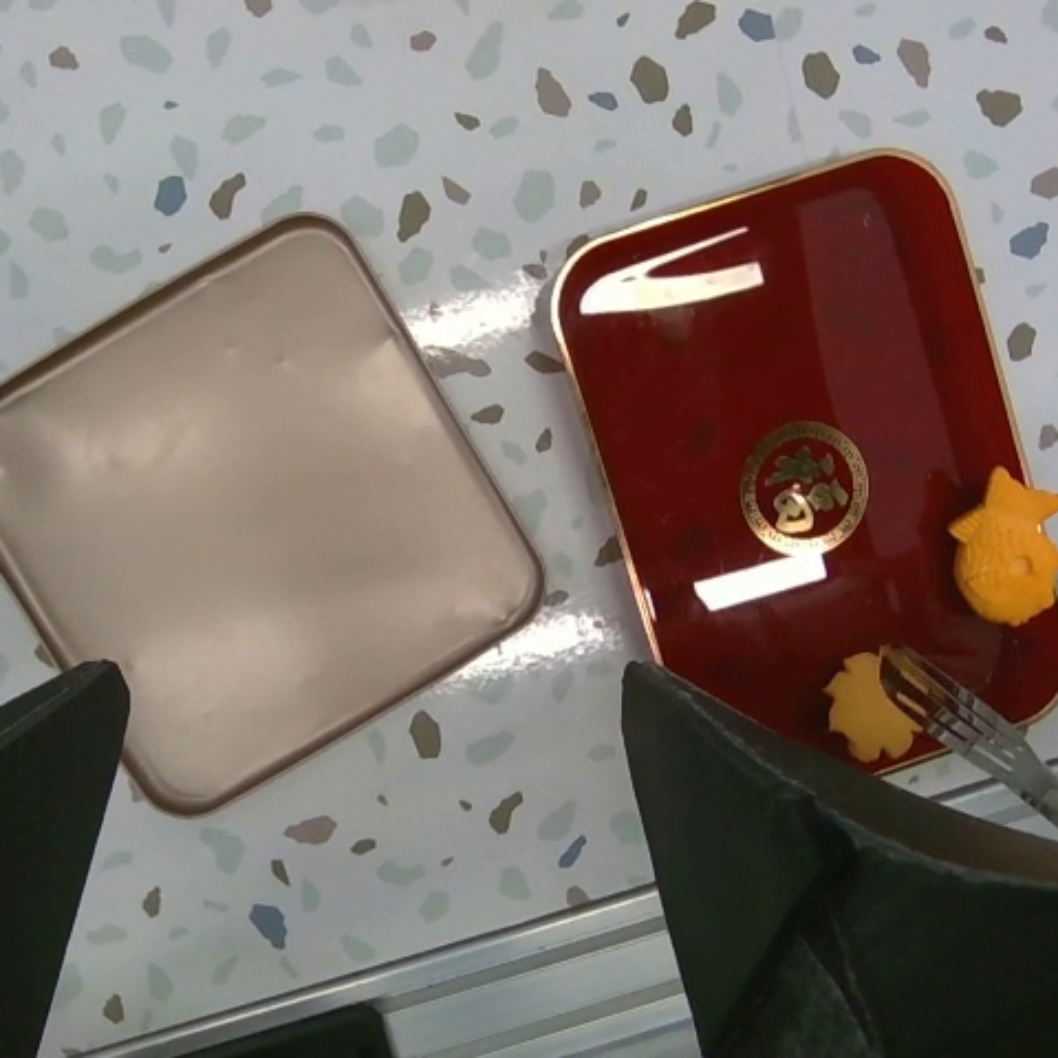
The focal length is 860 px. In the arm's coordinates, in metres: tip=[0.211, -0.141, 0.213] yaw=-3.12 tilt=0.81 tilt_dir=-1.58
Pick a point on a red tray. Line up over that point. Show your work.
Red tray: pixel (772, 336)
Going straight down, the gripper lands at: (373, 578)
Error right in the picture ≈ 0.162 m
Error up in the picture ≈ 0.101 m
Picture right, in the arm's axes = (cos(yaw), sin(yaw)) = (cos(-3.12), sin(-3.12)) = (-1.000, -0.022)
Picture up, in the arm's axes = (-sin(yaw), cos(yaw)) = (0.022, -1.000)
Move = error right × picture right + error up × picture up = 0.162 × (-1.000, -0.022) + 0.101 × (0.022, -1.000) = (-0.160, -0.105) m
New position = tip + move = (0.211, -0.141) + (-0.160, -0.105) = (0.051, -0.246) m
Distance to move = √((-0.160)² + (-0.105)²) = 0.191 m
Already lined up (within 0.02 m)? 0.191 ≥ 0.02, so no
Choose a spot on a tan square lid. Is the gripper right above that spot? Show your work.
Tan square lid: pixel (230, 497)
Going straight down, the gripper lands at: (373, 578)
Error right in the picture ≈ -0.056 m
Error up in the picture ≈ 0.032 m
Picture right, in the arm's axes = (cos(yaw), sin(yaw)) = (cos(-3.12), sin(-3.12)) = (-1.000, -0.022)
Picture up, in the arm's axes = (-sin(yaw), cos(yaw)) = (0.022, -1.000)
Move = error right × picture right + error up × picture up = -0.056 × (-1.000, -0.022) + 0.032 × (0.022, -1.000) = (0.057, -0.031) m
New position = tip + move = (0.211, -0.141) + (0.057, -0.031) = (0.268, -0.172) m
Distance to move = √(0.057² + (-0.031)²) = 0.065 m
Lined up (within 0.02 m)? 0.065 ≥ 0.02, so no
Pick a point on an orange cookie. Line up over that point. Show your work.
Orange cookie: pixel (1008, 560)
Going straight down, the gripper lands at: (373, 578)
Error right in the picture ≈ 0.251 m
Error up in the picture ≈ 0.011 m
Picture right, in the arm's axes = (cos(yaw), sin(yaw)) = (cos(-3.12), sin(-3.12)) = (-1.000, -0.022)
Picture up, in the arm's axes = (-sin(yaw), cos(yaw)) = (0.022, -1.000)
Move = error right × picture right + error up × picture up = 0.251 × (-1.000, -0.022) + 0.011 × (0.022, -1.000) = (-0.251, -0.017) m
New position = tip + move = (0.211, -0.141) + (-0.251, -0.017) = (-0.040, -0.158) m
Distance to move = √((-0.251)² + (-0.017)²) = 0.252 m
Already lined up (within 0.02 m)? 0.252 ≥ 0.02, so no
